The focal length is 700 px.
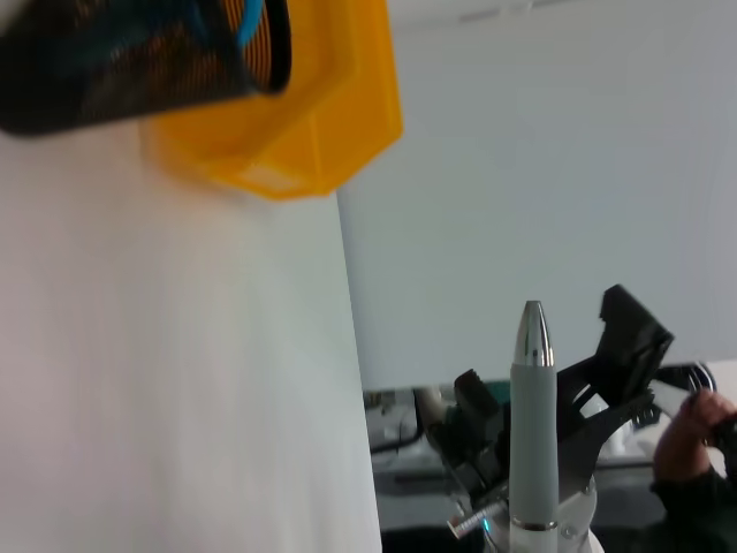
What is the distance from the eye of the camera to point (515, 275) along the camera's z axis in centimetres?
76.6

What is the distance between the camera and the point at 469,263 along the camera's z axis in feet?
2.548

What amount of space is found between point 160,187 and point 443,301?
0.455 meters

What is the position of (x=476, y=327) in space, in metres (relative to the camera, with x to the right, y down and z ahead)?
(0.128, 0.054, 0.779)

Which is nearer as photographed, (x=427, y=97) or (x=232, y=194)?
(x=232, y=194)

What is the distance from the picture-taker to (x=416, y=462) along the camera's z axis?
207.9 cm

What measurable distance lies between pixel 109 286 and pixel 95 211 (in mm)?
35

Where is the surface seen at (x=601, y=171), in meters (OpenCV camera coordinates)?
(0.253, -0.114, 0.740)

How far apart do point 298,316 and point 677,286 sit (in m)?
0.403

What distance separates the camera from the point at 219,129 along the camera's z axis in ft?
1.189

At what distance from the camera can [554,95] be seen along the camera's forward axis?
2.454ft

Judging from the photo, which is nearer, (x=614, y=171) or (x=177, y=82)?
(x=177, y=82)

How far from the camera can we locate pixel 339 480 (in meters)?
0.639

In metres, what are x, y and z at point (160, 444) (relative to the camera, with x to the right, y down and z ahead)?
(-0.099, 0.082, 0.349)

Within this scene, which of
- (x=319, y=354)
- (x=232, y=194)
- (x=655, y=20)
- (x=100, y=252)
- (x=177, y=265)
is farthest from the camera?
(x=655, y=20)

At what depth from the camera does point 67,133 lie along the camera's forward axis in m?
0.310

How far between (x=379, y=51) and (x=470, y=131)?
0.317m

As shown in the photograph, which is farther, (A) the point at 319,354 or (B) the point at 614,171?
(B) the point at 614,171

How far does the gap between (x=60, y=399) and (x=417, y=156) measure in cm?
56.9

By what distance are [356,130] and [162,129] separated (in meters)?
0.144

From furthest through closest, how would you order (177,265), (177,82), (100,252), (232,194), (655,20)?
(655,20), (232,194), (177,265), (100,252), (177,82)

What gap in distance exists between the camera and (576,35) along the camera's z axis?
740mm

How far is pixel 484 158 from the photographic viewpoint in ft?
2.519
